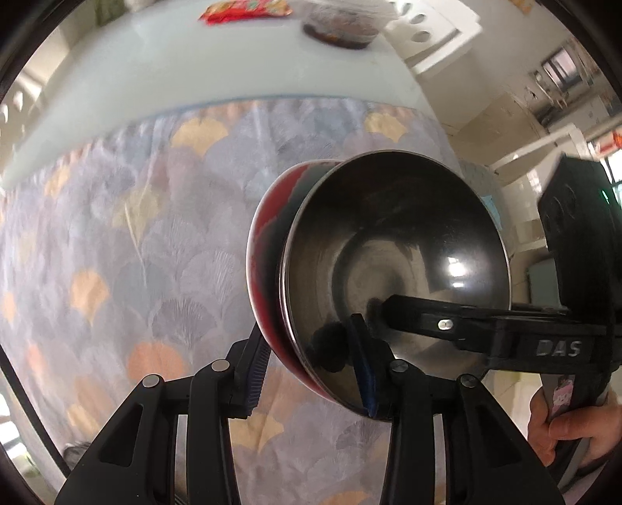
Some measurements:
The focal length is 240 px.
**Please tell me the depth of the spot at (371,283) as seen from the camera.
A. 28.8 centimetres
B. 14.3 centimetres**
B.

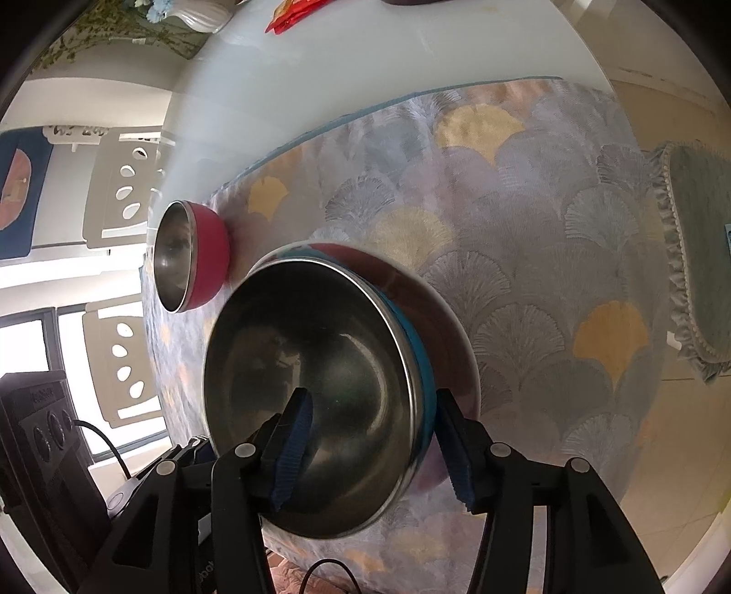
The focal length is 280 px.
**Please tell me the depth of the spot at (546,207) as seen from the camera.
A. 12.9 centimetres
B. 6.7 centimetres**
A.

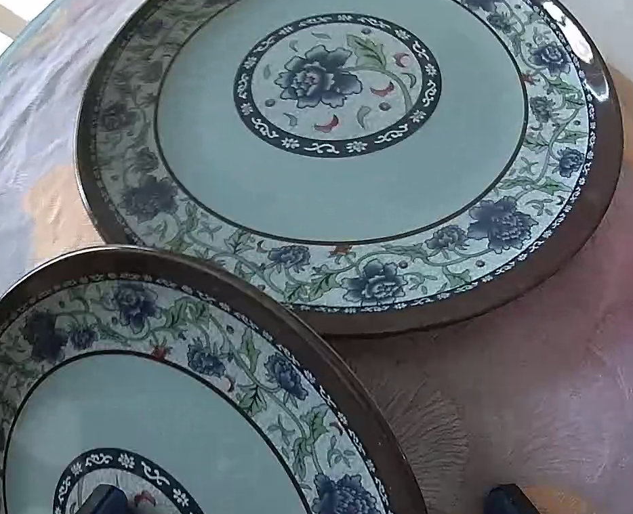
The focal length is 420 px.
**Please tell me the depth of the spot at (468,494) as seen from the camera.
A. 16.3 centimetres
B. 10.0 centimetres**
B.

